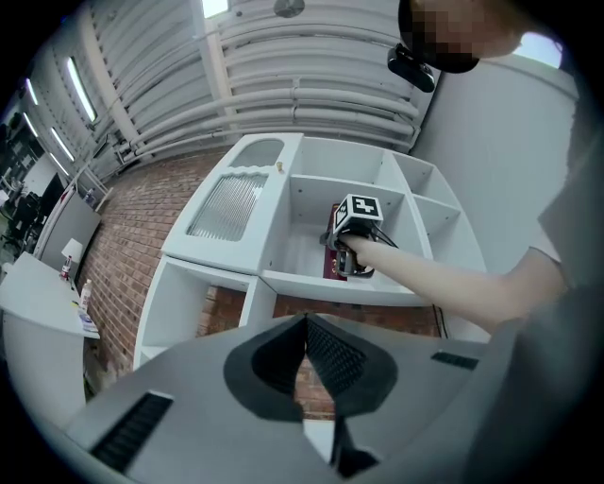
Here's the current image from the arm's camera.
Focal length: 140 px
1. How much distance separates the camera from pixel (347,312)? Roughly is fine.
20 inches
2. Distance of pixel (225,281) from the lens? Roughly is fine.
13 inches
3. What's the depth to pixel (265,125)? Roughly is fine.
42 inches
4. From the camera's point of view, is pixel (325,290) or pixel (215,297) farther away?
pixel (215,297)
5. Give me the range from the camera to pixel (174,231). Roughly is fine.
12 inches
6. Distance of pixel (216,162) from the lens? Roughly is fine.
42 inches
7. Next, the distance between pixel (216,162) and pixel (325,290). Roughly is fine.
55 inches
8. Using depth, how far is pixel (347,312) from pixel (215,297)? Roughly is fine.
21 inches
